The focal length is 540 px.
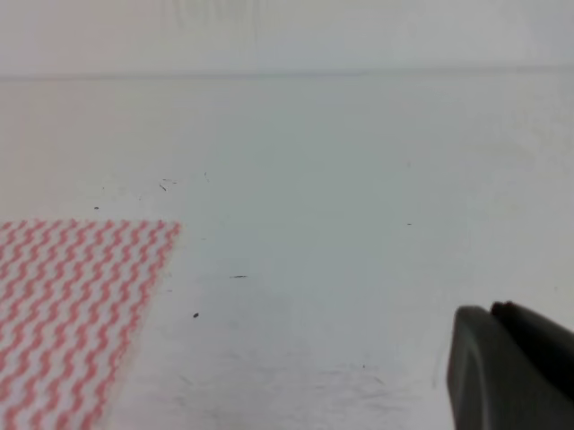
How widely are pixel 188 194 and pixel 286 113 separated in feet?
0.67

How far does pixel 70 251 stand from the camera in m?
0.41

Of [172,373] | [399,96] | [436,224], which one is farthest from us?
[399,96]

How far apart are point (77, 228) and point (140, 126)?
0.684 ft

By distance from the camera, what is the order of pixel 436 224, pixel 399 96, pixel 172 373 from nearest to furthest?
pixel 172 373 < pixel 436 224 < pixel 399 96

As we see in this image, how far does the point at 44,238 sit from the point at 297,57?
44.0 cm

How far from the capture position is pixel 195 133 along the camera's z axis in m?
0.59

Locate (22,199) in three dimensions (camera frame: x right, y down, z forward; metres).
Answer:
(-0.223, -0.028, 0.482)

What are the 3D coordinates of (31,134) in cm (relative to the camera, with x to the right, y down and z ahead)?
(-26.7, -10.5, 59.8)

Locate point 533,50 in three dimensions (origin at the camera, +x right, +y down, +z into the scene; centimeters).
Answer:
(33.2, -23.4, 71.3)

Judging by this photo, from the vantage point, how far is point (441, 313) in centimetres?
35.2

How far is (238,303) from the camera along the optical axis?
36.3 centimetres

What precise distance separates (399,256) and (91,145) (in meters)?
0.35

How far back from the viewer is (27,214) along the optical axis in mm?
460

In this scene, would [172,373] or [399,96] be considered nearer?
[172,373]

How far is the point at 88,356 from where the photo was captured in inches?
12.74

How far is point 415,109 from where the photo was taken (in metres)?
0.63

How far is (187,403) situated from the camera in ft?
0.97

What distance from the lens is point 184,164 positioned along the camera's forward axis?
0.53 metres

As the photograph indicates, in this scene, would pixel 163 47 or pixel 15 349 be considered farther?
pixel 163 47

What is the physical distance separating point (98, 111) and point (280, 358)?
1.470 ft

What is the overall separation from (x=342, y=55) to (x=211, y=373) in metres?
0.54

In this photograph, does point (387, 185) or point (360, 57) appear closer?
point (387, 185)
